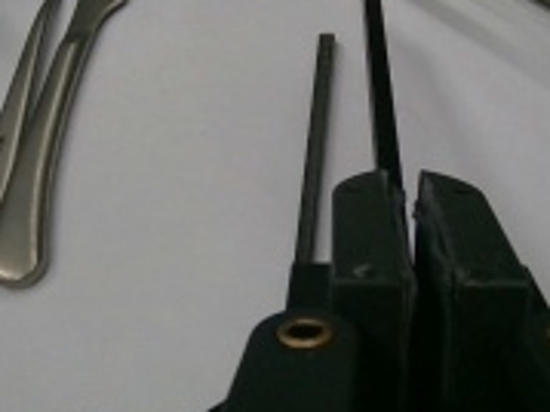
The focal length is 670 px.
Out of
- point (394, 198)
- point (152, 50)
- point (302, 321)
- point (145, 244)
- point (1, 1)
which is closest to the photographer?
point (302, 321)

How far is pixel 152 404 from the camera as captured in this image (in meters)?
0.182

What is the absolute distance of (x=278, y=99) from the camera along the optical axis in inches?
9.46

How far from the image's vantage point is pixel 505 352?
0.234 ft

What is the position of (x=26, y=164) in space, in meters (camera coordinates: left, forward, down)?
(0.086, 0.240, -0.015)

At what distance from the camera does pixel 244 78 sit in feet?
0.822

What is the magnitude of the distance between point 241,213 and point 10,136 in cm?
9.7

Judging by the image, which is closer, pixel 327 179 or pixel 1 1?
pixel 327 179

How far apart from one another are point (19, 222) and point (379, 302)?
17.7 cm

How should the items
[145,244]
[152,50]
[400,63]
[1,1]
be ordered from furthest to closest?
[1,1] > [152,50] > [400,63] > [145,244]

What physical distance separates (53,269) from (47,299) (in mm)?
11

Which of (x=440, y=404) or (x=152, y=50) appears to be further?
(x=152, y=50)

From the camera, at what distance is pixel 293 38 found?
0.848ft

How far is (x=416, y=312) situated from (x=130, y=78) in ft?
0.661

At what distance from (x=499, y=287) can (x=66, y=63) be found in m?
0.233

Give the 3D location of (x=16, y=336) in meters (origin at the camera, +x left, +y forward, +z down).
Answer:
(0.075, 0.204, 0.038)

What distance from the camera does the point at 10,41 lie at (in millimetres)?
292

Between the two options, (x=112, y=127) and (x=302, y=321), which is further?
(x=112, y=127)

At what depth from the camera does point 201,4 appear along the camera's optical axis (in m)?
0.282

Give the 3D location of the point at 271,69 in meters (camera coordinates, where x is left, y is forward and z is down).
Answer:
(0.001, 0.251, -0.052)

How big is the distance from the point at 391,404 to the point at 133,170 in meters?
0.173

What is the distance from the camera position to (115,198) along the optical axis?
0.749ft

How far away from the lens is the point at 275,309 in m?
0.191
